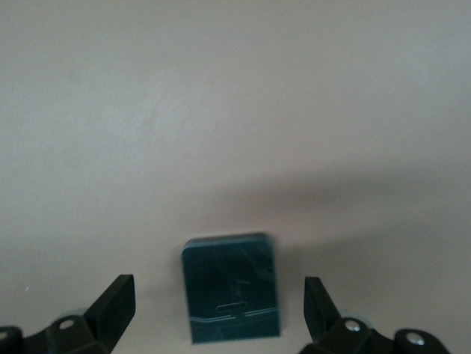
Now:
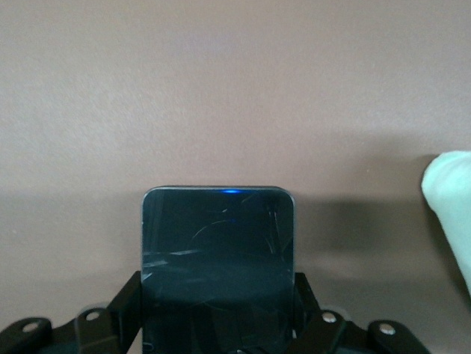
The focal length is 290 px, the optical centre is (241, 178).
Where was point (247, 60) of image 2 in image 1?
out of view
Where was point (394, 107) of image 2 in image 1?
out of view
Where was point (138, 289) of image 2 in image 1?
on the gripper
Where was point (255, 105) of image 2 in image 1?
out of view
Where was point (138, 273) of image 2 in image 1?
on the gripper
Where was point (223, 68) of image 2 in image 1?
out of view
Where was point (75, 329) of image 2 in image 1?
on the gripper
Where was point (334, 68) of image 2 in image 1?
out of view
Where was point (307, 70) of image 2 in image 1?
out of view
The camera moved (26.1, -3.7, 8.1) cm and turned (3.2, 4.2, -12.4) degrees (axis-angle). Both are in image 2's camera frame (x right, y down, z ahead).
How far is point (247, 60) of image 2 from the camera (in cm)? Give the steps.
Match in image 1: out of view, so can't triangulate
Estimated depth ≈ 16.3 cm
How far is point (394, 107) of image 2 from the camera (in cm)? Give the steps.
Match in image 1: out of view, so can't triangulate
Estimated depth ≈ 16.9 cm
